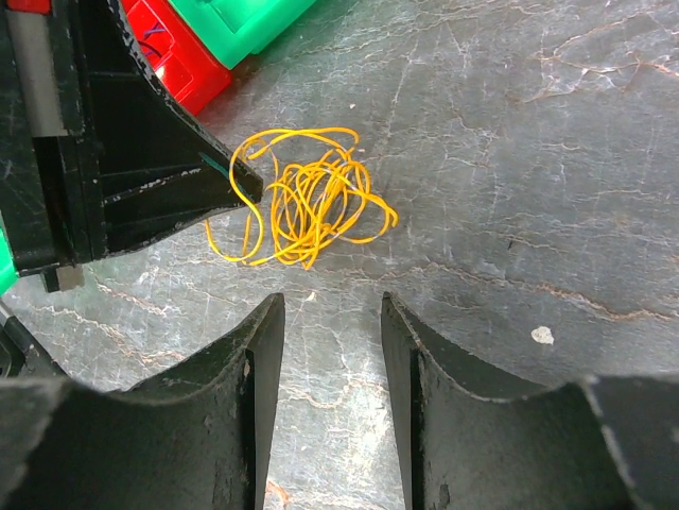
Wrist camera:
1. Which has the lower depth value, the point at (572, 45) or the point at (215, 322)? Tell me briefly.
Should be the point at (572, 45).
2. From this vantage point, how far off is the point at (285, 479)? A rough figure will do. Tell me briefly.
The depth is 0.18 m.
3. how far away is the point at (293, 316) from the camera in this shot
A rough figure will do. Tell me briefly.
Roughly 0.20 m.
4. what is distance of the point at (92, 151) to the camera
A rough figure will do. Tell me briefly.
Roughly 0.12 m from the viewpoint.
5. Depth estimate for the point at (578, 17), please. A rough figure will do. Tell me briefly.
The point at (578, 17) sits about 0.16 m away.
